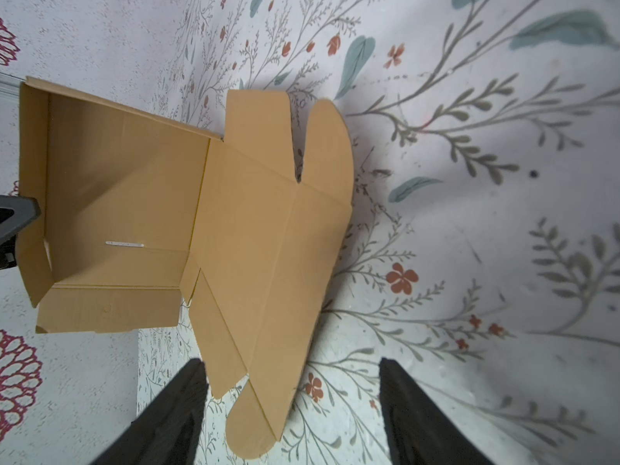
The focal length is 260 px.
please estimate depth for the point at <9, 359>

487 mm

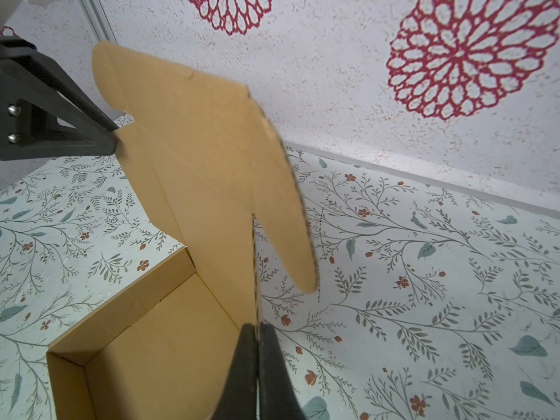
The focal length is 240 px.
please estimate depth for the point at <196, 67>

509 mm

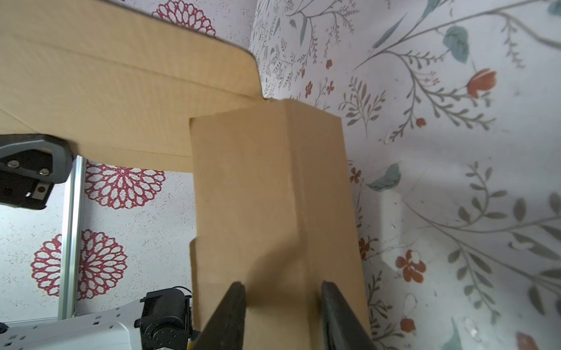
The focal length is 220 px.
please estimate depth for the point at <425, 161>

123 mm

